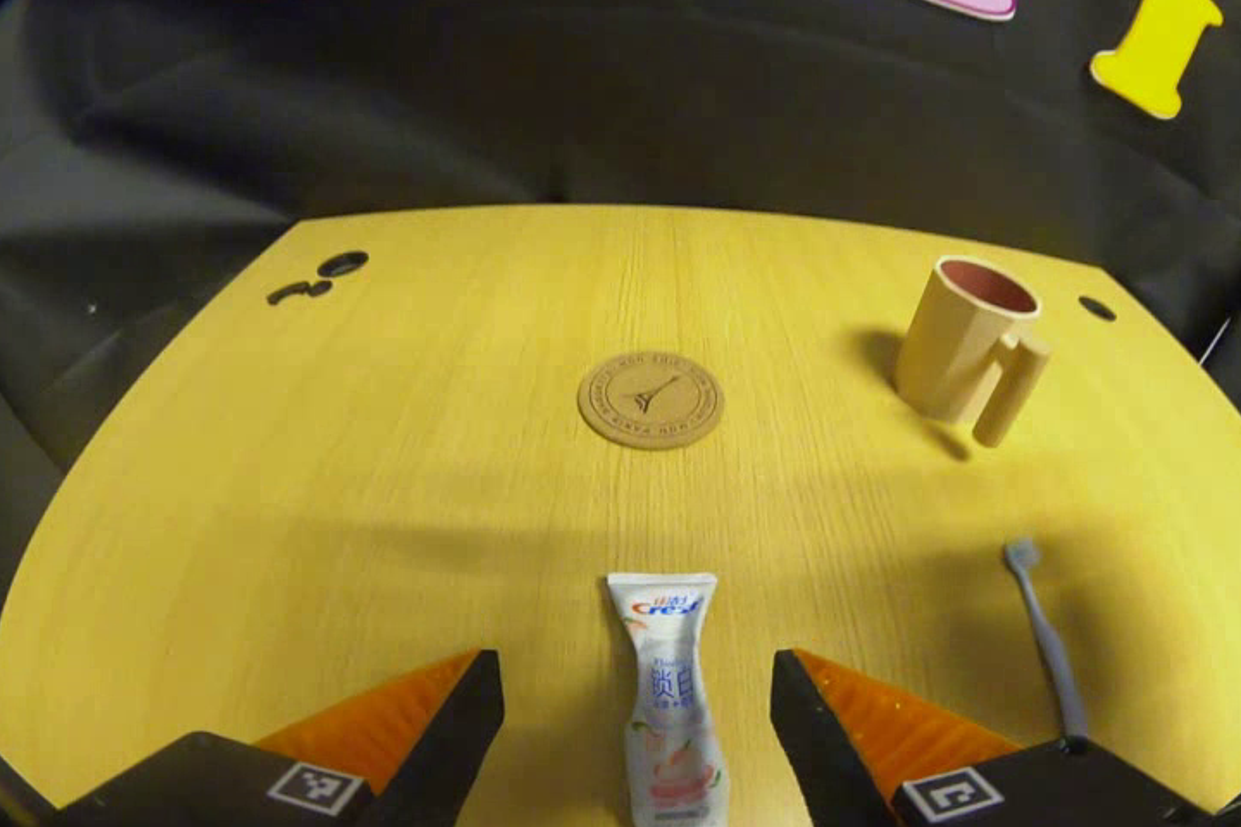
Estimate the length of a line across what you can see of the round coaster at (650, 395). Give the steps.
True size ≈ 8.7 cm
Opposite edges: (578, 400), (721, 400)
Size in the image = 721 - 578 = 143 px
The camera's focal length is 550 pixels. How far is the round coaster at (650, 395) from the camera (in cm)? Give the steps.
Distance from the camera = focal length × true size / size in the image = 550 × 8.7 / 143 = 33.5 cm
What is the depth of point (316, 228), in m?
0.52
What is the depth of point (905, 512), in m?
0.28
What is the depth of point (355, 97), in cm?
39.5
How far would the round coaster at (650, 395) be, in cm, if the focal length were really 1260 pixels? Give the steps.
Distance from the camera = focal length × true size / size in the image = 1260 × 8.7 / 143 = 76.7 cm
